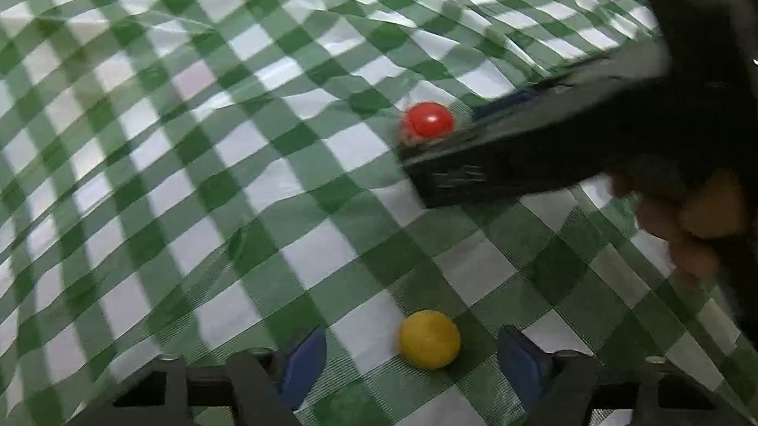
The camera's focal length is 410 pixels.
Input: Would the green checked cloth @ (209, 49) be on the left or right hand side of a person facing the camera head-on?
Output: right
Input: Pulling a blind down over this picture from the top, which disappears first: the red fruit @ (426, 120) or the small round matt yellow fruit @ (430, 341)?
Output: the red fruit
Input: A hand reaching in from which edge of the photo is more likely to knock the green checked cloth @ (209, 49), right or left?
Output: left
